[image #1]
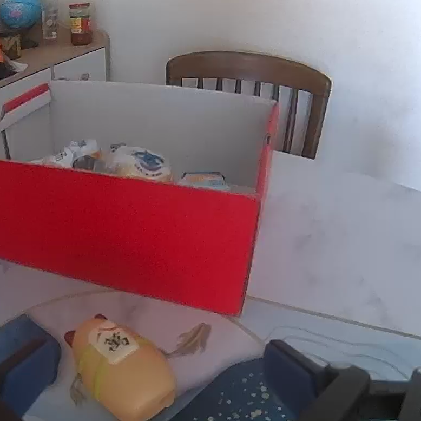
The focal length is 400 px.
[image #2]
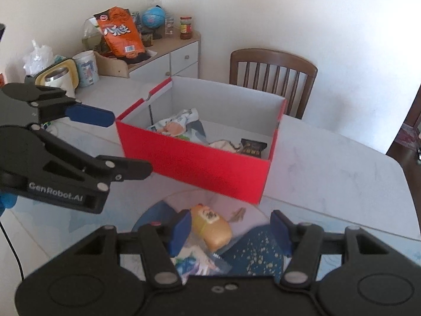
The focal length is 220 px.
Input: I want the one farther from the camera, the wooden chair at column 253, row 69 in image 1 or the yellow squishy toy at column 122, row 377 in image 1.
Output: The wooden chair.
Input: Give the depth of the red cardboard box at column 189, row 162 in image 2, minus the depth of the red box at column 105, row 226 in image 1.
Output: 6.6cm.
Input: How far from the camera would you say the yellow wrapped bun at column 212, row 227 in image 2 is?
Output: 29.1cm.
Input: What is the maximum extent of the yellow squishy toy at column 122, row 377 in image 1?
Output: 7.4cm.
